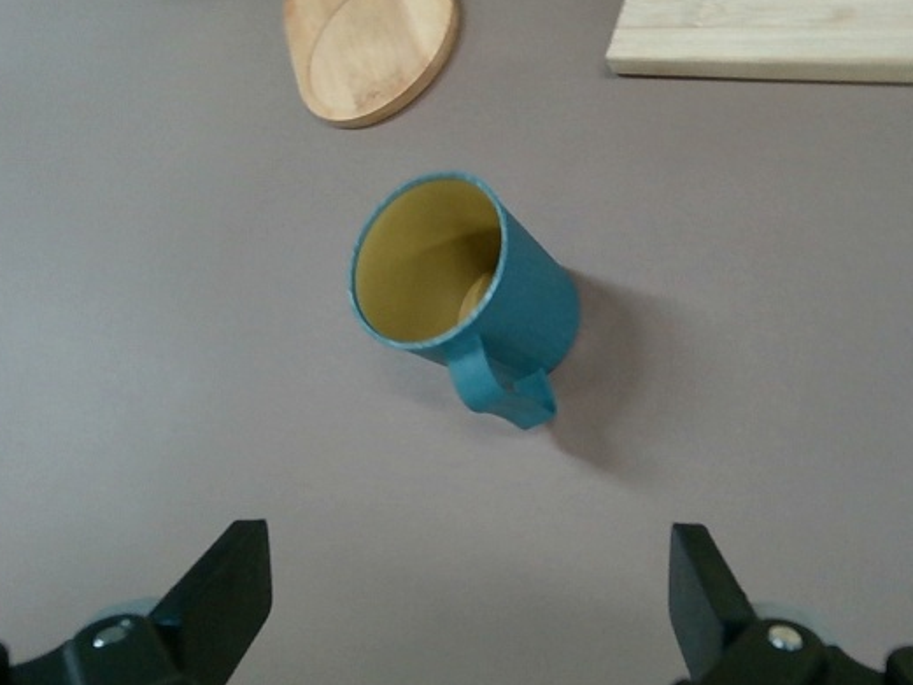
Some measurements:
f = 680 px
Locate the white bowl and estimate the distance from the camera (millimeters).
I don't see any white bowl in this image.

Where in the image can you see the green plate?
There isn't a green plate in this view.

